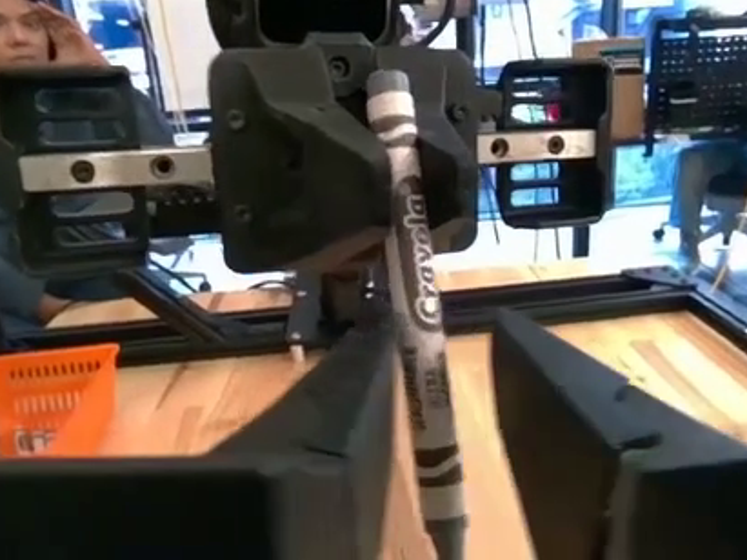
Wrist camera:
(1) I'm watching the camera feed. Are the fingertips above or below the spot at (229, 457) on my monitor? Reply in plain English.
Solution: In the picture, the fingertips are above the spot at (229, 457).
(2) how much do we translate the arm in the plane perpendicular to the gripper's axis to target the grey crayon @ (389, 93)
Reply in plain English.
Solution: The offset is 0.012 metres to the left and 0.040 metres up.
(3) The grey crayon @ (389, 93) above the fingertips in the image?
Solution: Yes.
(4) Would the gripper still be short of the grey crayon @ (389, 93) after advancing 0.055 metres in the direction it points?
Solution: No
